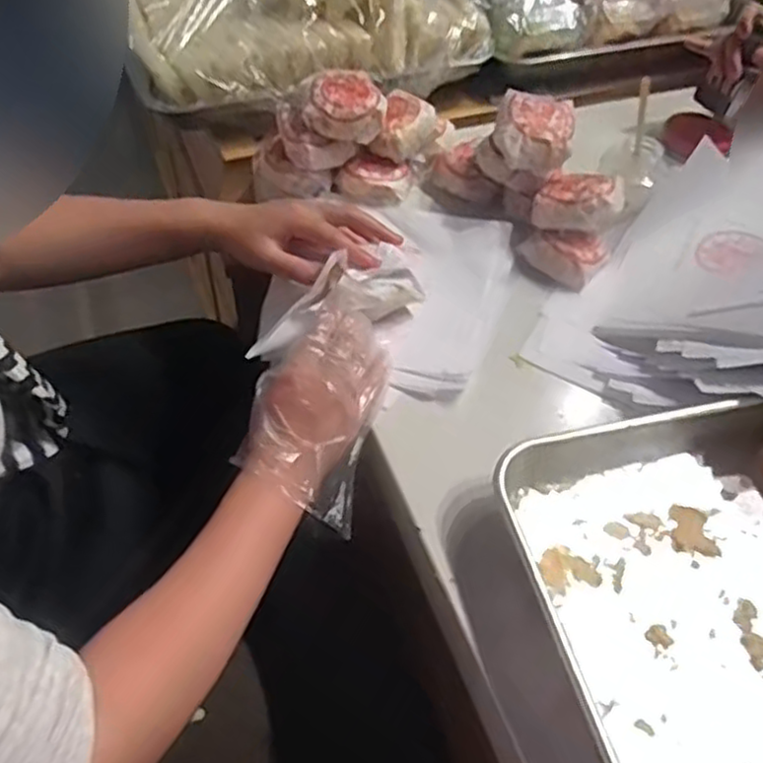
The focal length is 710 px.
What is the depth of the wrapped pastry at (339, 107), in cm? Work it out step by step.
Edge pixels: (302, 108), (386, 108)
Physical size ≈ 7.8 cm
Size in pixels = 386 - 302 = 84 px
Depth = focal length * physical size / size in pixels = 710 * 7.8 / 84 = 65.9 cm
